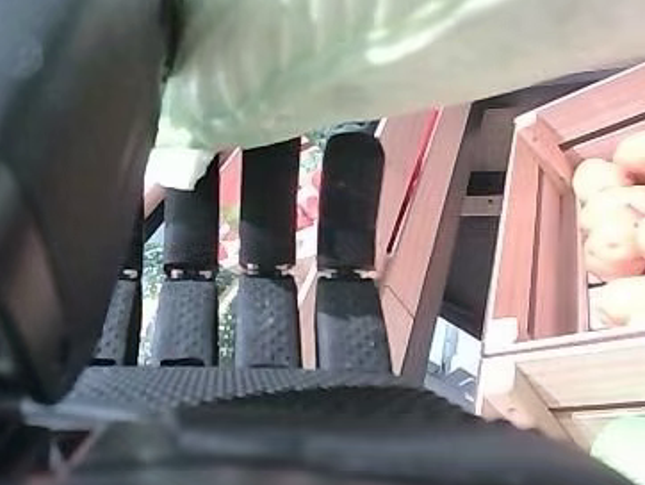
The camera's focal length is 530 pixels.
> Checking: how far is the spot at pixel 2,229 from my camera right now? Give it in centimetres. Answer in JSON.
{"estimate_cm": 4.3}
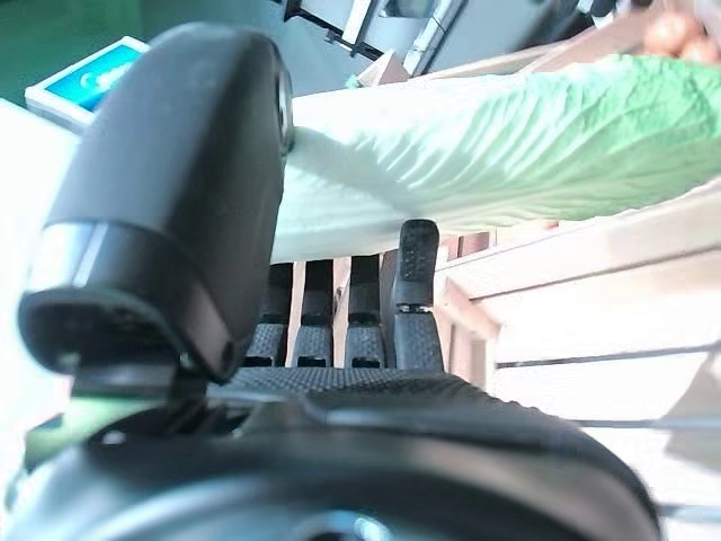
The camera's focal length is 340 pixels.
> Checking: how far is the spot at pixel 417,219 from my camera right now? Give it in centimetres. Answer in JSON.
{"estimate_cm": 11.9}
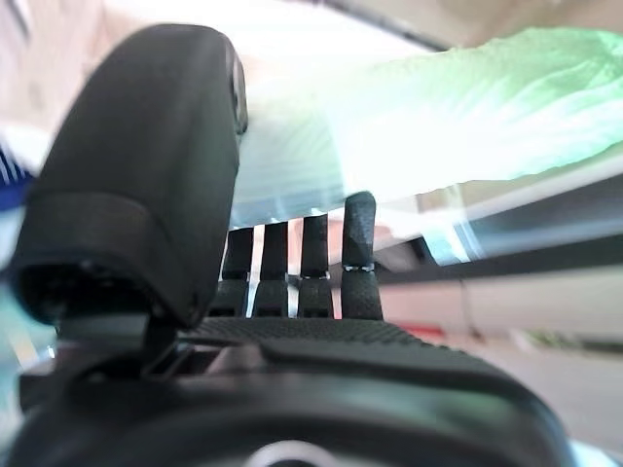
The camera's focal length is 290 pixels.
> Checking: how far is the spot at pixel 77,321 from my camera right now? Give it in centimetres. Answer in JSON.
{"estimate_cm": 4.7}
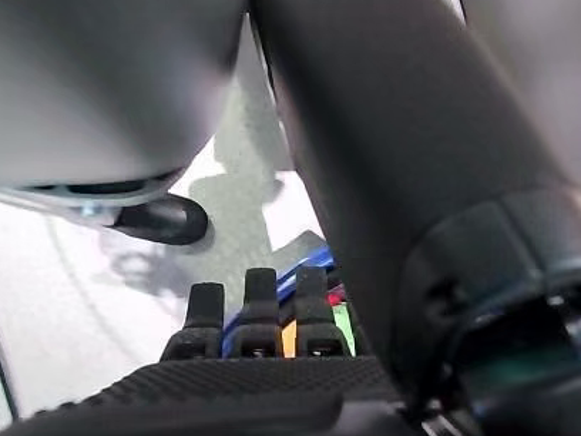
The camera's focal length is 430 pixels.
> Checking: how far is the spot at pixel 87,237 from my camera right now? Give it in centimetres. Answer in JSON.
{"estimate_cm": 53.0}
